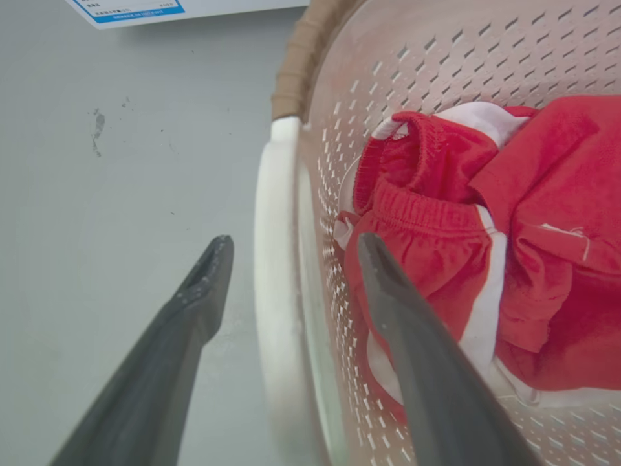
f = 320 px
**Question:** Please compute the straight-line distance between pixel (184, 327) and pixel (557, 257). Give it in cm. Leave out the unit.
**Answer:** 19.2

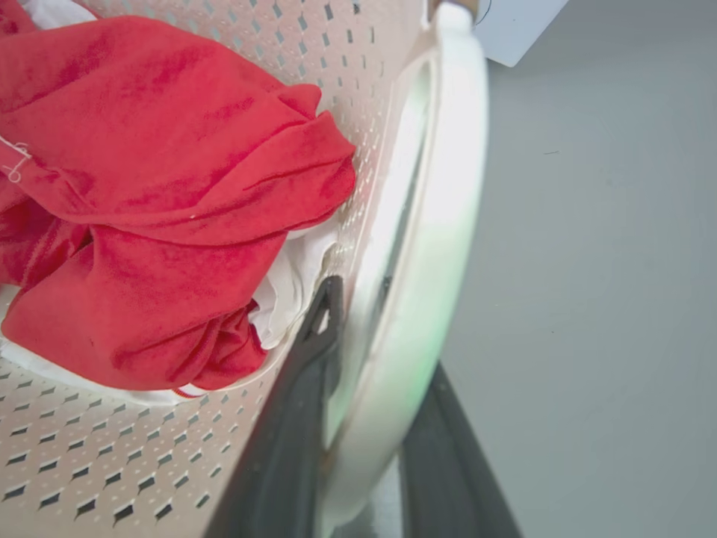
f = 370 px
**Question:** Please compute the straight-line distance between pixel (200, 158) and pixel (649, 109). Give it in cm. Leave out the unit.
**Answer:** 53.3

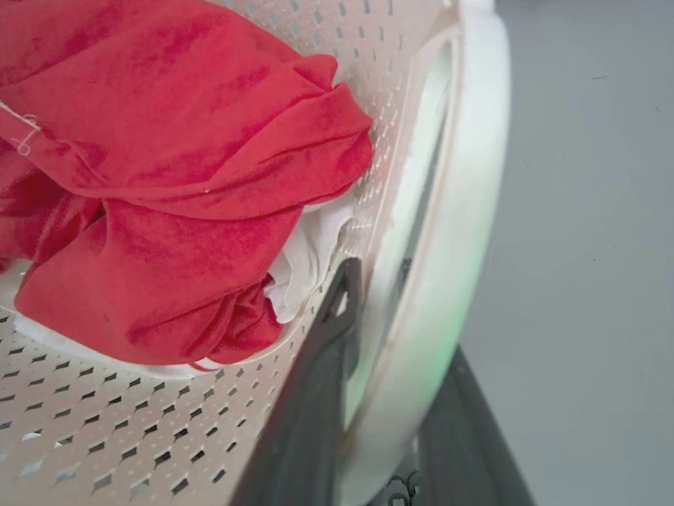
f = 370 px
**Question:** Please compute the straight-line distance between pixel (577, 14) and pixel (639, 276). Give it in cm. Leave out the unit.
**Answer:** 30.9

